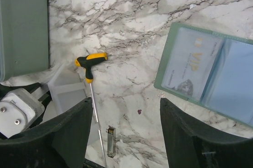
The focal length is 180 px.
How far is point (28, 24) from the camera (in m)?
0.37
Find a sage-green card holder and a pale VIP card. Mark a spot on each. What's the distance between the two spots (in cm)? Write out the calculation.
Sage-green card holder: at (220, 75), depth ≈ 24.2 cm
Pale VIP card: at (191, 65), depth ≈ 25.3 cm
Gap in the image plane ≈ 3.9 cm
Depth gap = 25.3 - 24.2 = 1.1 cm
Total distance = √(gap in the image plane² + depth gap²) = √(3.9² + 1.1²) = 4.1 cm
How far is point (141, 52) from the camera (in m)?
0.30
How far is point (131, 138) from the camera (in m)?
0.33
